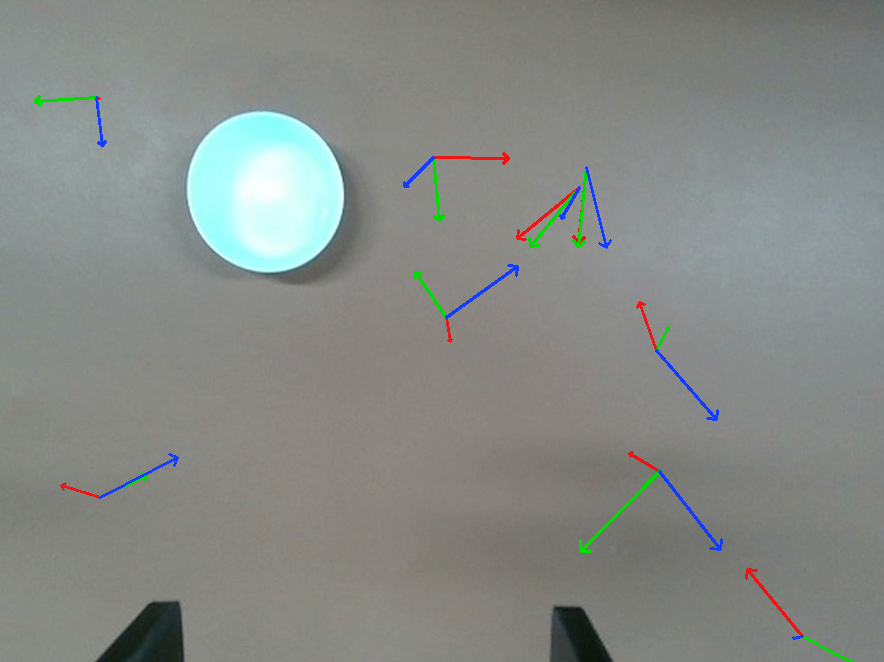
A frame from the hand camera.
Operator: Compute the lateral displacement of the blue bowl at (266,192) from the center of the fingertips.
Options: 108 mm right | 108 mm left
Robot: 108 mm left
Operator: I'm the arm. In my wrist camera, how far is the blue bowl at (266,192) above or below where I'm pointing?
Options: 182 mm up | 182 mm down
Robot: 182 mm up
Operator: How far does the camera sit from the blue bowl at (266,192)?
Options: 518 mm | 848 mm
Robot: 518 mm
